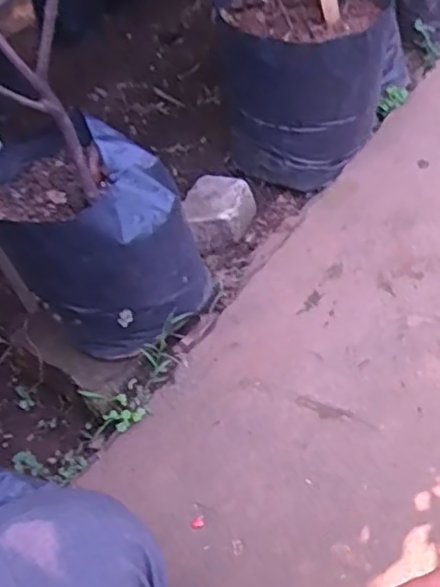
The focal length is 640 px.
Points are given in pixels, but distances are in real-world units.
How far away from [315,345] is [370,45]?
1.420 feet

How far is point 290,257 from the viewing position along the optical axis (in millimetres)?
972

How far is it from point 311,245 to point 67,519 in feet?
2.353

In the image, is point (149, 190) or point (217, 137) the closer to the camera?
point (149, 190)

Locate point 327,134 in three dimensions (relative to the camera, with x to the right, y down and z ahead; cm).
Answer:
(17.1, -24.2, 104.4)

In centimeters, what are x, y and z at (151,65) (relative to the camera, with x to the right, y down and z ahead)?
(-14.1, -48.0, 150.4)

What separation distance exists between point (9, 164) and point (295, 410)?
0.460m

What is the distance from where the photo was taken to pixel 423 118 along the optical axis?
1.124 metres

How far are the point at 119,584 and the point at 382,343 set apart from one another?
608 millimetres

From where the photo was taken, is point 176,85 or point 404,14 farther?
point 176,85

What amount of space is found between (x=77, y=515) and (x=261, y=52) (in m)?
0.804

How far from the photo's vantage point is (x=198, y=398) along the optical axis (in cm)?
83.2

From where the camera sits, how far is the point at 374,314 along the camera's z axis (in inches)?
34.54

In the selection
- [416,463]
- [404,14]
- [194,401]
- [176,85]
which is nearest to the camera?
[416,463]

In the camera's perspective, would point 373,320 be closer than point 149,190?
No

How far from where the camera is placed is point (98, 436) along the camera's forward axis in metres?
0.825

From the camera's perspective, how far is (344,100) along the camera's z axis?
101.8 centimetres

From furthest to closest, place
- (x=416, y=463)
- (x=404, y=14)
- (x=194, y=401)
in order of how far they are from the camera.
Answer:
(x=404, y=14), (x=194, y=401), (x=416, y=463)

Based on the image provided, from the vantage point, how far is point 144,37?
1.598 metres

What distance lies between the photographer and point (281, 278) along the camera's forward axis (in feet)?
3.090

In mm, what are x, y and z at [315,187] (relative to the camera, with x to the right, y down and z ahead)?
(162, -170, 1099)

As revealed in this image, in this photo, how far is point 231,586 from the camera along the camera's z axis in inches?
26.48

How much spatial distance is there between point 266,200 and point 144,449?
19.94 inches
